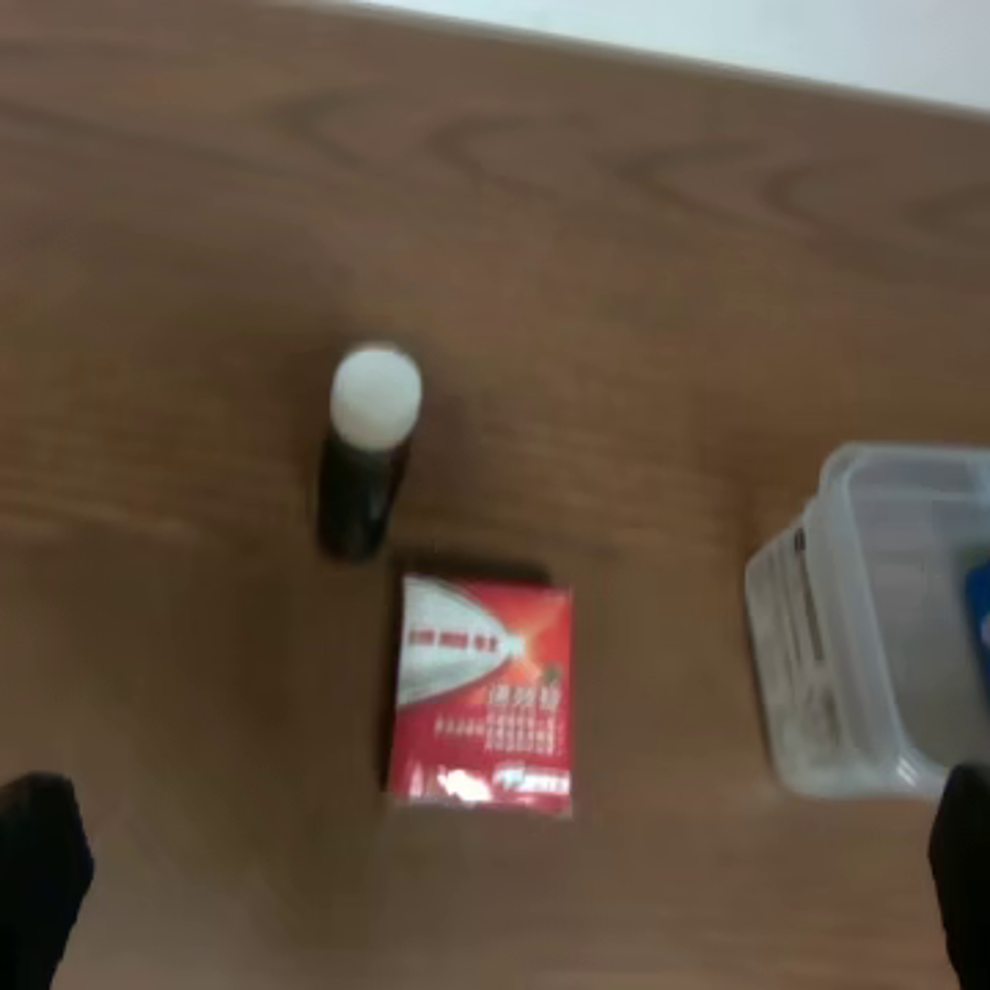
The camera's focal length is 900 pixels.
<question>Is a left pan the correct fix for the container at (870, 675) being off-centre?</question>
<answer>no</answer>
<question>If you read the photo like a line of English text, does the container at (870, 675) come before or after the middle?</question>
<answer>after</answer>
